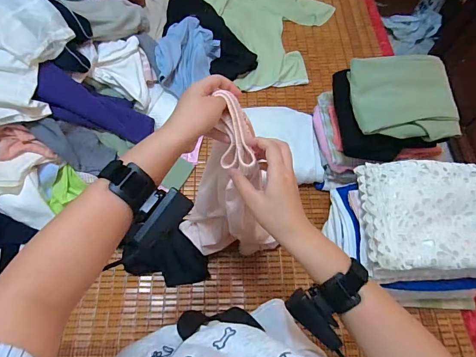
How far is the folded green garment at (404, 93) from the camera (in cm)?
74.3
